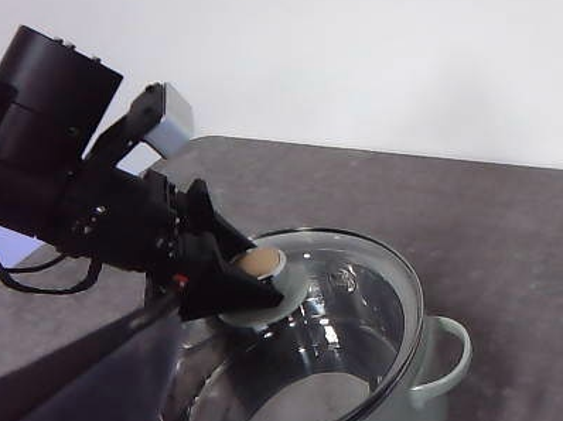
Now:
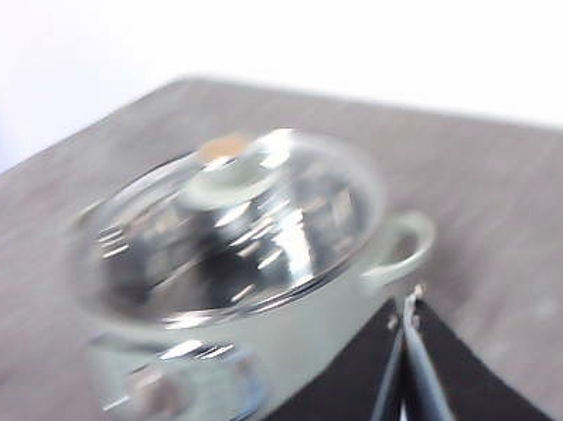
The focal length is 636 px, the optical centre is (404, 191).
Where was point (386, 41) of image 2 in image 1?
[397, 93]
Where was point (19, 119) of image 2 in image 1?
hidden
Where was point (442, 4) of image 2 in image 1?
[451, 56]
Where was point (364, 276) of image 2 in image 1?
[413, 390]
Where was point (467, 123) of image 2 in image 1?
[486, 172]
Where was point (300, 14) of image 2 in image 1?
[308, 70]
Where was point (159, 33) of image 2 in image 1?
hidden
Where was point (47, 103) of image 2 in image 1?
hidden
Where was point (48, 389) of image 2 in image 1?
out of view
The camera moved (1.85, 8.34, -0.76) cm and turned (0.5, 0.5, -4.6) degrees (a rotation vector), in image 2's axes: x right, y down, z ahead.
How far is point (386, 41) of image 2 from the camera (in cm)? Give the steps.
Match in image 1: (397, 93)
Lens distortion: small
With the camera's turn undone = (397, 93) rotated by (-0.5, -0.5, 4.6) degrees = (399, 98)
Parallax in y = 98 − 41 = 57 px
Pixels from centre = 98 − 191 = -93 px
Depth = (focal length × move down − pixels from centre × move ahead) ÷ parallax = (636 × 8.34 − (-93) × (-0.76)) ÷ 57 = (5304.24 − 70.68) ÷ 57 = 5233.56 ÷ 57 = 91.8 cm
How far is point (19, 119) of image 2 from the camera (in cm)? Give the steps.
Match in image 1: hidden, so can't triangulate
Depth ≈ 122.3 cm
